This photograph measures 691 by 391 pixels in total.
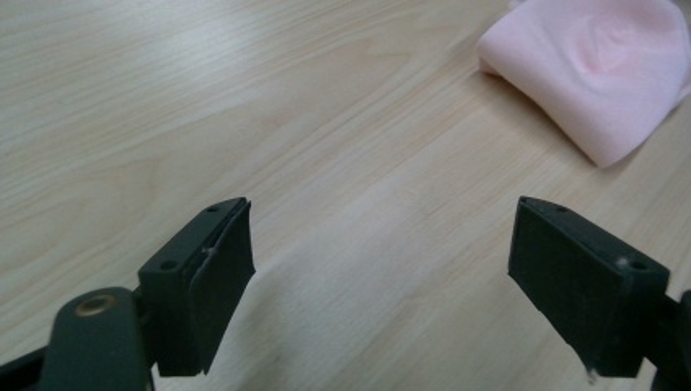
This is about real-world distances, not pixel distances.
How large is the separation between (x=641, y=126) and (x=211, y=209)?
180 mm

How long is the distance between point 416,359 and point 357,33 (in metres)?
0.16

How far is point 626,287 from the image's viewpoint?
6.1cm

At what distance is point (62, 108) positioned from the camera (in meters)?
0.15

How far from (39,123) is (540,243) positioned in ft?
0.63

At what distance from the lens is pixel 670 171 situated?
16.0 cm

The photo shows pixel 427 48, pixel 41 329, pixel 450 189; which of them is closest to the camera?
pixel 41 329

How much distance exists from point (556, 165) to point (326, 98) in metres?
0.11

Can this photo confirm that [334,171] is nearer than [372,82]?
Yes

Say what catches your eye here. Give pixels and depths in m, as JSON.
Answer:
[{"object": "hat", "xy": [597, 69], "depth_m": 0.167}]

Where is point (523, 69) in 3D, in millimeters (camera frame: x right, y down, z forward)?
(81, -57, 159)

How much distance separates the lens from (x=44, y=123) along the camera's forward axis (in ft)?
0.49

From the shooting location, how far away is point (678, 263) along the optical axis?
0.14 m

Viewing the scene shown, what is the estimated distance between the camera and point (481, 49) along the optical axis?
0.17m

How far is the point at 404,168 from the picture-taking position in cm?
15.0

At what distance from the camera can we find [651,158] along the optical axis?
163 mm

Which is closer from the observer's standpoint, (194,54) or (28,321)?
(28,321)

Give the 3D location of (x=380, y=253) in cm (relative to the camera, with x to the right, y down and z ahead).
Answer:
(1.4, 2.2, 13.1)
